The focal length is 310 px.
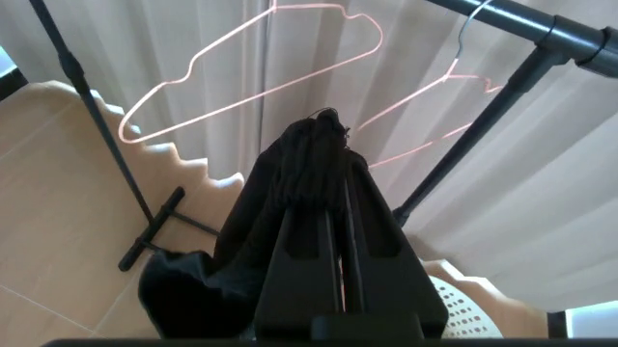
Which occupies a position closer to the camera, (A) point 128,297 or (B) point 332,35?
(B) point 332,35

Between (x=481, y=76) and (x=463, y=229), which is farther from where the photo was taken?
(x=463, y=229)

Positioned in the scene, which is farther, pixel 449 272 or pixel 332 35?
pixel 449 272

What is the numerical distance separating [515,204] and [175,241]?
49.16 inches

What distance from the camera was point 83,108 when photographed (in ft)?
5.152

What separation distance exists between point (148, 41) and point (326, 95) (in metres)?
0.642

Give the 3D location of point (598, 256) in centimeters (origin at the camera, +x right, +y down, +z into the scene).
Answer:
(94.5, 27.6, 101.3)

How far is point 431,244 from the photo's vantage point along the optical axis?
4.358 feet

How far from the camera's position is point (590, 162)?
29.94 inches

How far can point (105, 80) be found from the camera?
4.448 feet

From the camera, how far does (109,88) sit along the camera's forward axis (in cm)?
139.1

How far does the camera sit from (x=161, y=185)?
141.1 cm

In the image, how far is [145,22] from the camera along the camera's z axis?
38.10 inches

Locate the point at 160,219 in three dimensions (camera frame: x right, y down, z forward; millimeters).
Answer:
(-617, 194, 1297)

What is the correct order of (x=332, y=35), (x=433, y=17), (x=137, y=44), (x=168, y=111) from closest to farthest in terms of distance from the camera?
(x=433, y=17)
(x=332, y=35)
(x=137, y=44)
(x=168, y=111)

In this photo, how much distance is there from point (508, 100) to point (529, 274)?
123.3 cm

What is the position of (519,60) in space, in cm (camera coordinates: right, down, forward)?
(44.3, -23.7, 65.2)

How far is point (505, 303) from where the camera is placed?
1385mm

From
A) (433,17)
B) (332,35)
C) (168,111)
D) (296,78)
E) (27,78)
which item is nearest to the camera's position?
(433,17)

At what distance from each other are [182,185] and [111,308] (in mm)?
554

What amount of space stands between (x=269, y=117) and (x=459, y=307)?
922 millimetres

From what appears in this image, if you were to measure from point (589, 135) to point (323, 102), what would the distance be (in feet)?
2.114

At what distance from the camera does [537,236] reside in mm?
1047
